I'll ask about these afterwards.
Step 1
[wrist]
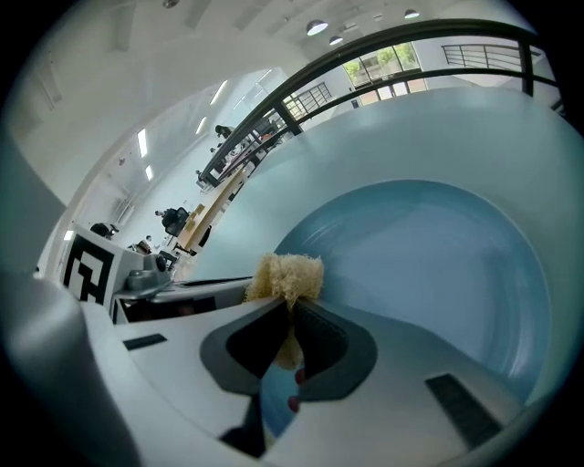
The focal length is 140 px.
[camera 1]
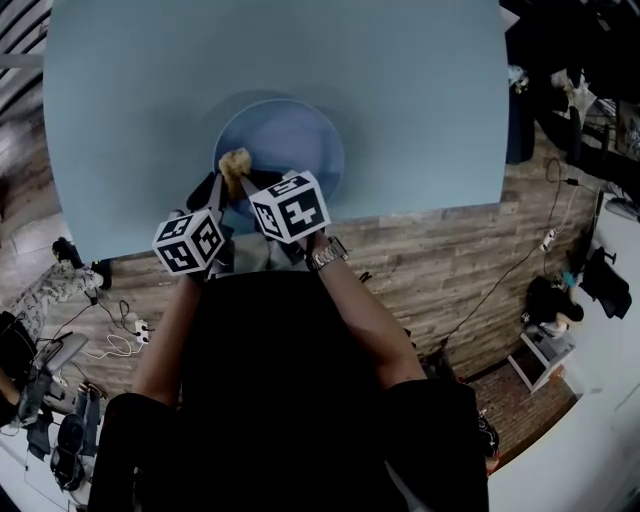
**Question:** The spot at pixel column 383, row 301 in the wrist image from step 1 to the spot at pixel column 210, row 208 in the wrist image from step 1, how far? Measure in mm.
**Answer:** roughly 1099 mm

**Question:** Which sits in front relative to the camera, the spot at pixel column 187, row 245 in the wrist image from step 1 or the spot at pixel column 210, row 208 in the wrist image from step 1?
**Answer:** That's the spot at pixel column 187, row 245 in the wrist image from step 1.

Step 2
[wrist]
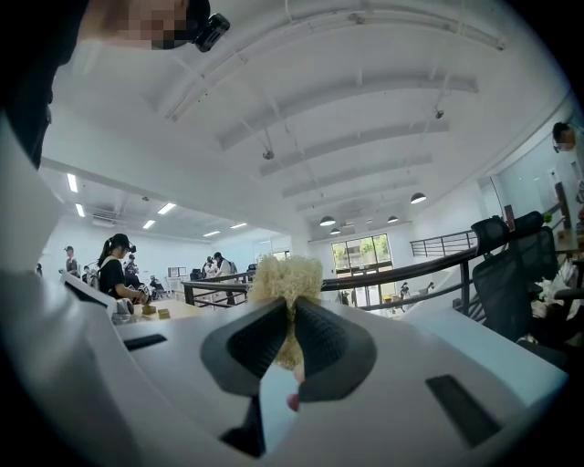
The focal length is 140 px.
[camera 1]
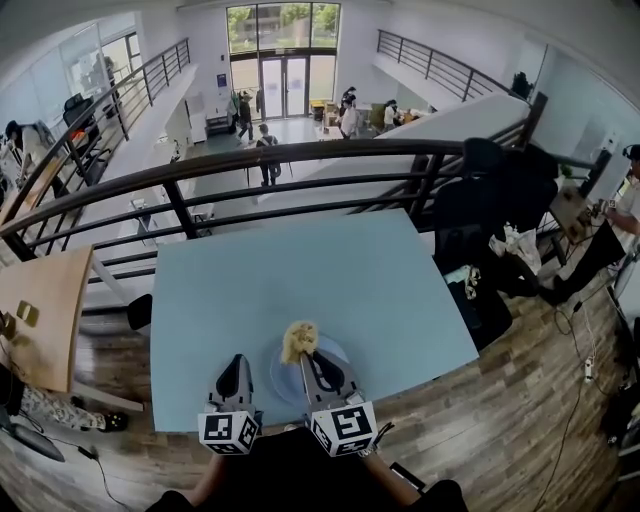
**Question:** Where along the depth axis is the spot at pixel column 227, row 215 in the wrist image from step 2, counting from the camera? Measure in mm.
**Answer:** That's 2888 mm.

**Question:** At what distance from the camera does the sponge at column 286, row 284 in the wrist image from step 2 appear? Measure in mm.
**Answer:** Roughly 104 mm from the viewpoint.

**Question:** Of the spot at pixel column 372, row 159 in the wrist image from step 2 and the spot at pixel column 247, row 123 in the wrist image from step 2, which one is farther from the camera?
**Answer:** I think the spot at pixel column 372, row 159 in the wrist image from step 2.

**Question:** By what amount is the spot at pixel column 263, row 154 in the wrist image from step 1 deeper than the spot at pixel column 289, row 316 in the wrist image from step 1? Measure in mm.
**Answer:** My estimate is 2717 mm.

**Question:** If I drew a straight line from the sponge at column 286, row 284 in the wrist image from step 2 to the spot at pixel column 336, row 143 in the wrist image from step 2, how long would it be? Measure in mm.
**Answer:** ~4153 mm

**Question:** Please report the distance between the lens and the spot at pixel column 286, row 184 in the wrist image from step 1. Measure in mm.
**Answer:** Depth: 324 mm.

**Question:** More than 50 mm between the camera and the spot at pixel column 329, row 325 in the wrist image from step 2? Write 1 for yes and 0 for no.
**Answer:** 1

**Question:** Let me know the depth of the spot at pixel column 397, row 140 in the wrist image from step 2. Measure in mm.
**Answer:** Estimated at 3052 mm.

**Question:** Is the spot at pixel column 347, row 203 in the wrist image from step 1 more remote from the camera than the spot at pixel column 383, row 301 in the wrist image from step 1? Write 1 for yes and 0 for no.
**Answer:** 1

